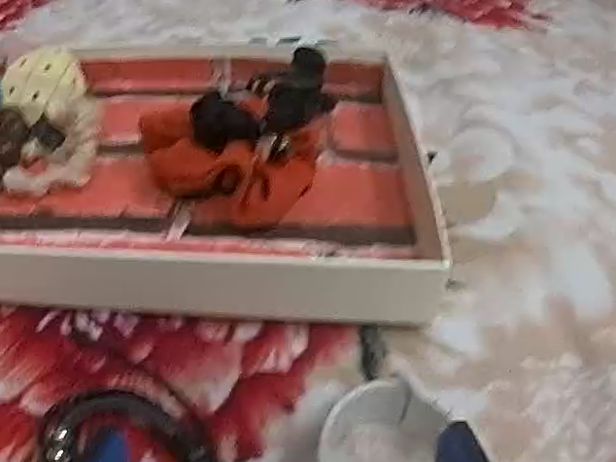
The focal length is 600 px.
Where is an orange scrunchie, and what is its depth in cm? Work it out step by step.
Location: (258, 185)
Edge pixels: (148, 161), (313, 180)
Apparent size = √((313 − 148)² + (180 − 161)²) = 166 px
True size ≈ 8.7 cm
Depth = focal length × true size / apparent size = 600 × 8.7 / 166 = 31.4 cm
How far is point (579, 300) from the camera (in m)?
0.262
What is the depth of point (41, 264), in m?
0.237
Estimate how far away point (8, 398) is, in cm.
22.2
